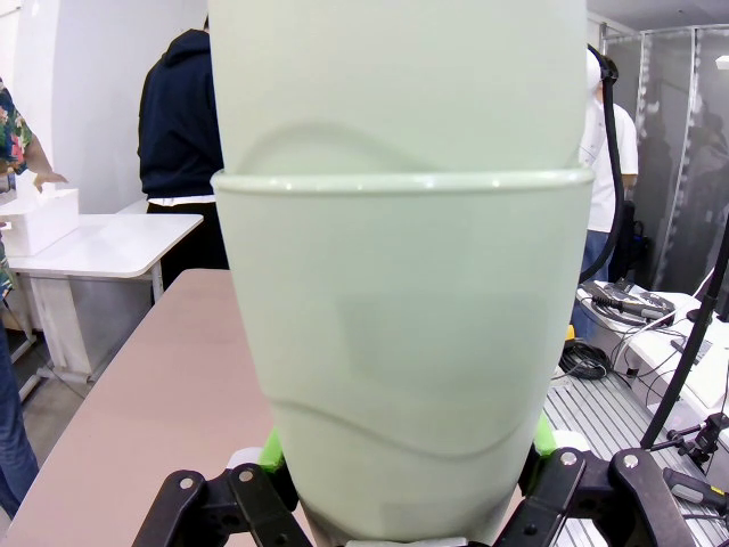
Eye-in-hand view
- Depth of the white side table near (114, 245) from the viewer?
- 1.113 m.
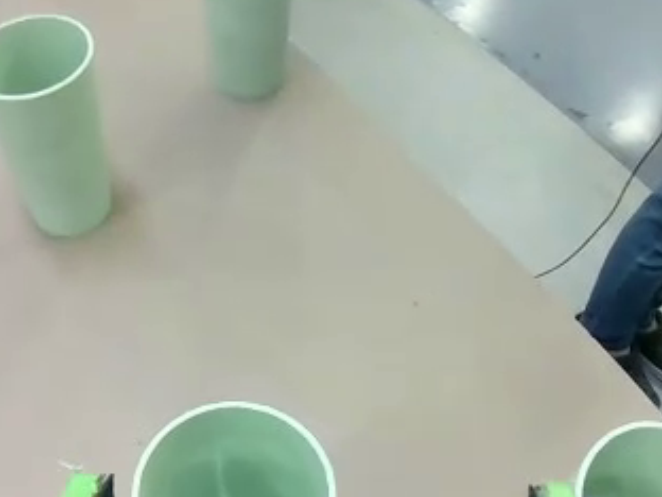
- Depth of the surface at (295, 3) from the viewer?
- 2.234 m.
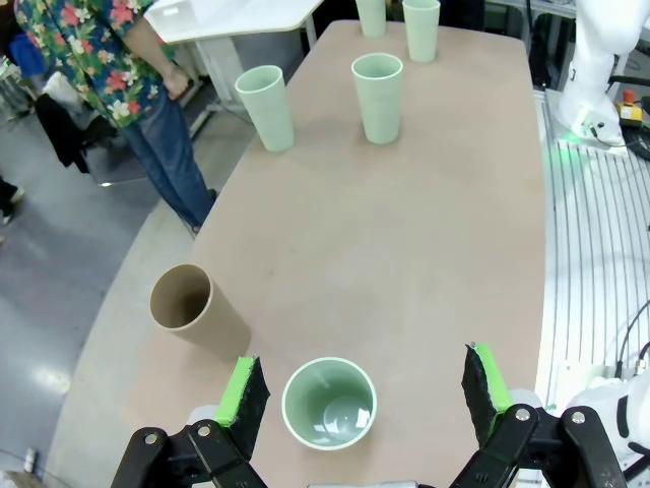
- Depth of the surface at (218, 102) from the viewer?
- 2.389 m.
